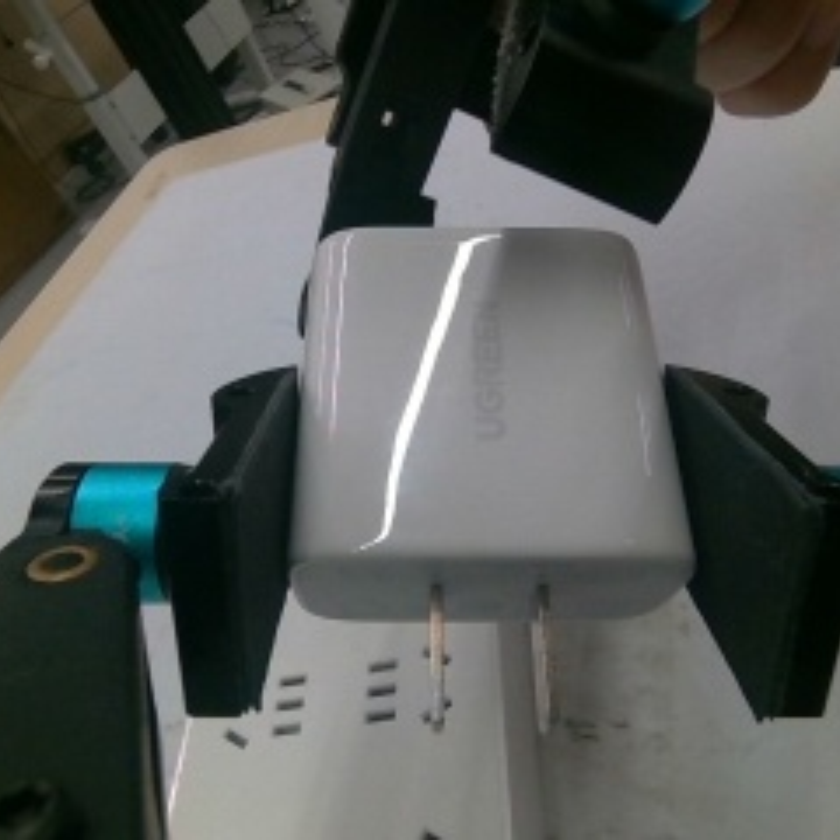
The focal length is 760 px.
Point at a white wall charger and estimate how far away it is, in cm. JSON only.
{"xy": [488, 481], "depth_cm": 9.2}
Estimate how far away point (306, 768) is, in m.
0.18
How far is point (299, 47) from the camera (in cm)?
278.5
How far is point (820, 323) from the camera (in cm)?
25.2
